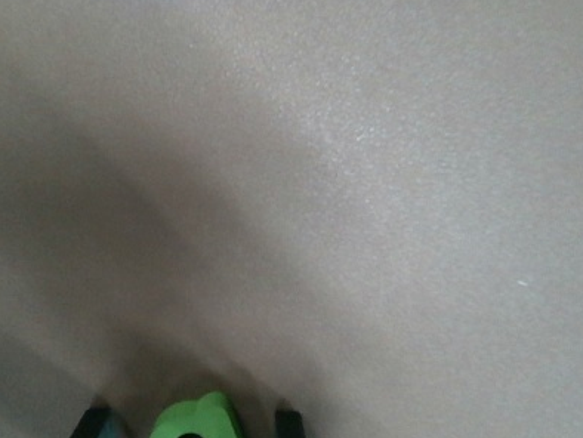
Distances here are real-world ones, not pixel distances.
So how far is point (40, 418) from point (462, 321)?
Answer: 118 mm or so.
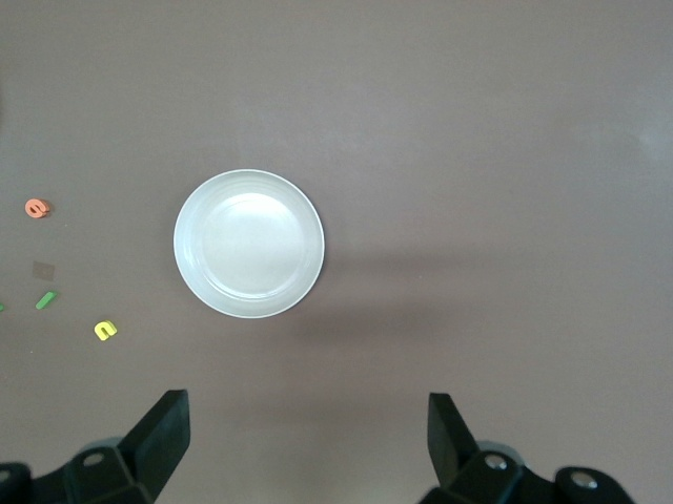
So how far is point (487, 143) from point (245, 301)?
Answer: 390 mm or so.
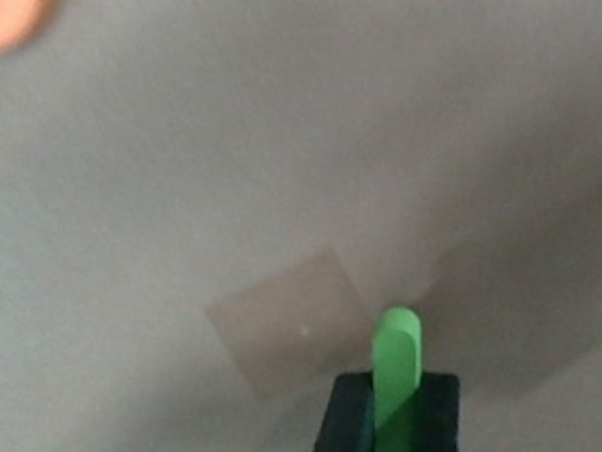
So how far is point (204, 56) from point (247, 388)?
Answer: 69 mm or so.
